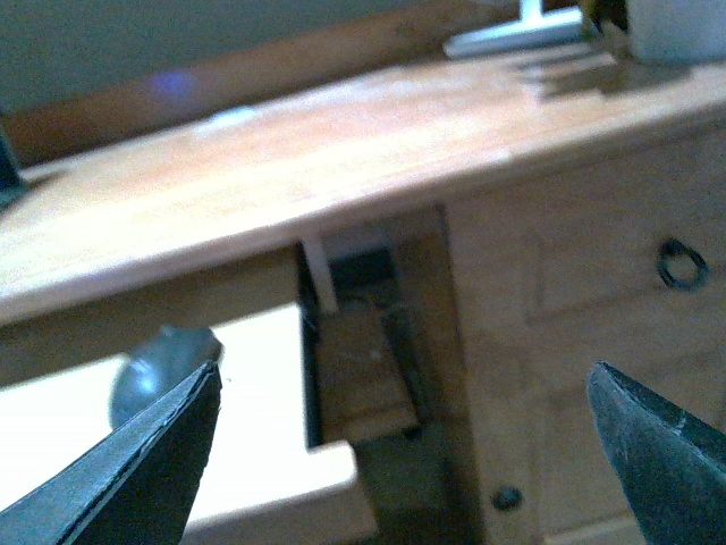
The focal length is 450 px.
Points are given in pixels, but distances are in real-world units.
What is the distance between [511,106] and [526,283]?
6.60 inches

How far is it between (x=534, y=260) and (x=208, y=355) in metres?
0.264

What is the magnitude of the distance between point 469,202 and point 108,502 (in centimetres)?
31.5

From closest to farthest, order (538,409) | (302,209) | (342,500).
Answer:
(342,500)
(302,209)
(538,409)

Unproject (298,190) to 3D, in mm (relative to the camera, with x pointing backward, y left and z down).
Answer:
(-366, 52, -71)

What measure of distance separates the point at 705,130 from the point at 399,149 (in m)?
0.231

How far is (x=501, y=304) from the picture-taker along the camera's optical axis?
0.394m

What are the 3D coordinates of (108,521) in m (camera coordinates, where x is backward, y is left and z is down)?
(-0.065, 0.037, 0.035)

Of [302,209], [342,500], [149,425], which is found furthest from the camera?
[302,209]

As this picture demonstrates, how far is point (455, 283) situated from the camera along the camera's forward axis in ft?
1.245

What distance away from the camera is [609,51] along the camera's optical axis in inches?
19.18

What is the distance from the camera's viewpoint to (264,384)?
0.293 meters

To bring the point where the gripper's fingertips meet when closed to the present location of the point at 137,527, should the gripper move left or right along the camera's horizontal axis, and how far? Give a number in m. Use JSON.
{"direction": "left", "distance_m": 0.044}

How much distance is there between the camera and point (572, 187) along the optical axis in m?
0.342

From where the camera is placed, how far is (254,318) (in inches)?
14.00

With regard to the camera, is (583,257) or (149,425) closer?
(149,425)

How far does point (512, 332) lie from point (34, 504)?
0.393 metres

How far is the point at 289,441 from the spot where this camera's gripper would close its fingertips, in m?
0.170

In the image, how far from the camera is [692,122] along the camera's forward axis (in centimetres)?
32.5

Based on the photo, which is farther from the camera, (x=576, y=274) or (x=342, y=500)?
(x=576, y=274)

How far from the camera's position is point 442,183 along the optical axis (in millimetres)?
336

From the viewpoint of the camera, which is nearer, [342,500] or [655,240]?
[342,500]

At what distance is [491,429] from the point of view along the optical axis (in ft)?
1.585

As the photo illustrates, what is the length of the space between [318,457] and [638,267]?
312 millimetres

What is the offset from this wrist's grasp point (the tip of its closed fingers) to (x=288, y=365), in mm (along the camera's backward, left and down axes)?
(-206, 58, 36)

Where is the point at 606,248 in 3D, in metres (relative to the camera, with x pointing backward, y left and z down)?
(-0.369, -0.199, -0.024)

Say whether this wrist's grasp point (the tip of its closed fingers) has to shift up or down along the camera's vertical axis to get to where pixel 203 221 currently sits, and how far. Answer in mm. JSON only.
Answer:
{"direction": "up", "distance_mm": 67}
